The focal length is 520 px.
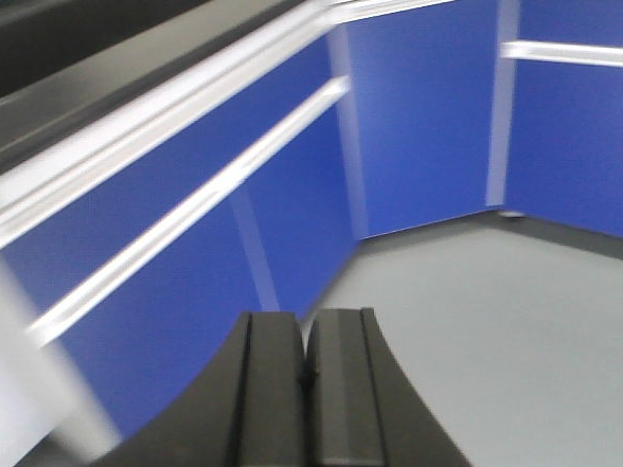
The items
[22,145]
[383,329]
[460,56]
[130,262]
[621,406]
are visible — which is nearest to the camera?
[22,145]

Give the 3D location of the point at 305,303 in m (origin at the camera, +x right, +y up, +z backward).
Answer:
(-0.012, -0.158, -1.185)

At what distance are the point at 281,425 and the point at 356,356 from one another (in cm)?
2.2

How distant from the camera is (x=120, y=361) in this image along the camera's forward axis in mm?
759

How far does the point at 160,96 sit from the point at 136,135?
6.2 centimetres

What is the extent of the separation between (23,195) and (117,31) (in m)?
0.706

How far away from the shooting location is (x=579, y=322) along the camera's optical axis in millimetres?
1152

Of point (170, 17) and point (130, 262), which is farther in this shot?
point (170, 17)

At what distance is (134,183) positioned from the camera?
2.283ft

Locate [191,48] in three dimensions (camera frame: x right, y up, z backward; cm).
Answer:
(-16.6, 25.7, -71.1)

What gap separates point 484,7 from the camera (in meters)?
1.075

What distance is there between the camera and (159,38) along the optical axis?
76.3 centimetres

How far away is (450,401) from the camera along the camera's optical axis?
3.459 ft

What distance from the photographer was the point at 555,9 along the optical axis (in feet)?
3.471

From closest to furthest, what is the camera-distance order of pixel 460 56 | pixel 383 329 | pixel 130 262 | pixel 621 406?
pixel 130 262 → pixel 621 406 → pixel 460 56 → pixel 383 329

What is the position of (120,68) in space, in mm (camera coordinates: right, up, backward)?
(-254, 220, -685)

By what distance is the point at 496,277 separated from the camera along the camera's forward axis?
4.214 ft

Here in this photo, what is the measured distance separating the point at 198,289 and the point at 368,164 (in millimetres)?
547

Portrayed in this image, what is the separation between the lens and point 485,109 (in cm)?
122.6

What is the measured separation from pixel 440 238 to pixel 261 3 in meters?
0.822

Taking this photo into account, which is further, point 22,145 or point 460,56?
point 460,56

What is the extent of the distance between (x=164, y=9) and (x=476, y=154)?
0.795 metres

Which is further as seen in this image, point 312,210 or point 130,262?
point 312,210
